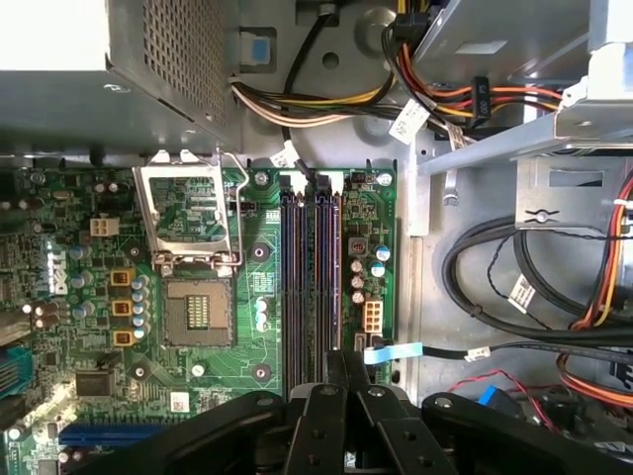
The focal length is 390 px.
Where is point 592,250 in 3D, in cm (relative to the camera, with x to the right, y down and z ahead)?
(17.2, 0.5, 24.2)

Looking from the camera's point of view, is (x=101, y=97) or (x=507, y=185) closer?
(x=101, y=97)

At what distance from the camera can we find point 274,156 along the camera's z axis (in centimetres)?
23.5

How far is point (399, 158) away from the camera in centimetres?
23.6

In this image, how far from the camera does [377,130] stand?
23.6 centimetres

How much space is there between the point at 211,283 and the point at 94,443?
0.125 m

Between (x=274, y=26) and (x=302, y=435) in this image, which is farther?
(x=274, y=26)

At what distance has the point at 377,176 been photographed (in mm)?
228

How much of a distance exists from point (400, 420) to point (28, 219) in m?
0.241

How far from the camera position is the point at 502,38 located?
0.515 feet

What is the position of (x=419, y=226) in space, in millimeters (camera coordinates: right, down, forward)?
(62, -10, 235)

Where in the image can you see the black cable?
(463,354)

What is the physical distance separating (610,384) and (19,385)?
1.205ft

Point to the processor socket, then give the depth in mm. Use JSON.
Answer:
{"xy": [197, 309], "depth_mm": 235}

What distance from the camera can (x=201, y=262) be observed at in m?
0.231

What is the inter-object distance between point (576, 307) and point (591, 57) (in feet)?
0.560

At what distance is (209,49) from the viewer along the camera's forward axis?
165 mm

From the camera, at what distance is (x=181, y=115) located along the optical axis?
0.133m

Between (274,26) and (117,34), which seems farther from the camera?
(274,26)
